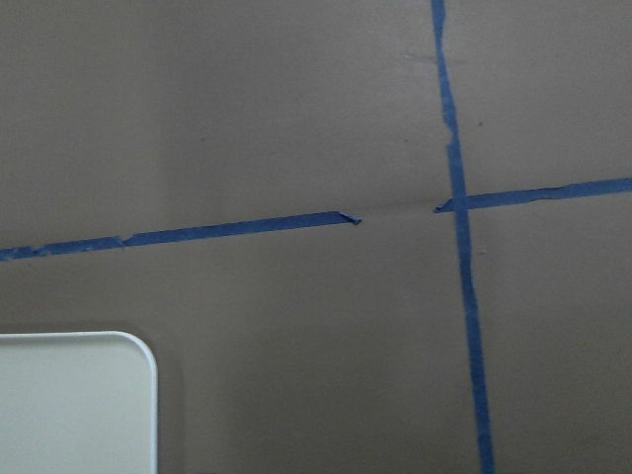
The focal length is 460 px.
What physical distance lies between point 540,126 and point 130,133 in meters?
0.322

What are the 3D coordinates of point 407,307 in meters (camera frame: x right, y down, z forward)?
(0.066, 0.053, 0.337)

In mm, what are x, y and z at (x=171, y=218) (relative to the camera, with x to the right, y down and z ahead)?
(-118, -14, 368)

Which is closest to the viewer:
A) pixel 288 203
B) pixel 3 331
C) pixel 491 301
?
pixel 491 301

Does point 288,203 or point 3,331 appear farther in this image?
point 3,331

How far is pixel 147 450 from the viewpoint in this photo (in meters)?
0.349

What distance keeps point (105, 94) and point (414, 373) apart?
0.338 metres

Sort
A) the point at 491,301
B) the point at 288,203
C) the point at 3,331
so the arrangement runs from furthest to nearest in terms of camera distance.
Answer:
the point at 3,331 → the point at 288,203 → the point at 491,301

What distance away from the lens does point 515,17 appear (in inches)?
13.57

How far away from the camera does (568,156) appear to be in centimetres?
33.1

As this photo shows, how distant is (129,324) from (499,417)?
287 millimetres

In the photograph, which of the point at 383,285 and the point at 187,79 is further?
the point at 187,79

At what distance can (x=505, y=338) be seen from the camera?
1.070 ft

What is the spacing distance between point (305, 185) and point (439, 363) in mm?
166

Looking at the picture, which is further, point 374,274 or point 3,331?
point 3,331

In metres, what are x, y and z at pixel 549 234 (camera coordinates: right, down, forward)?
(0.167, -0.001, 0.328)

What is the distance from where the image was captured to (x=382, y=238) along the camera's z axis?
0.344m

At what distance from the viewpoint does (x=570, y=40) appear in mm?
338

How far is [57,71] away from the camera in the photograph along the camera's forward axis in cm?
39.5

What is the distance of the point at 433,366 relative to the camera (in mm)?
331

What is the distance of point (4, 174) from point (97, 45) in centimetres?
13.7

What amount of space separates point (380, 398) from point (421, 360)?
1.59 inches

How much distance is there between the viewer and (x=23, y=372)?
37.2 centimetres
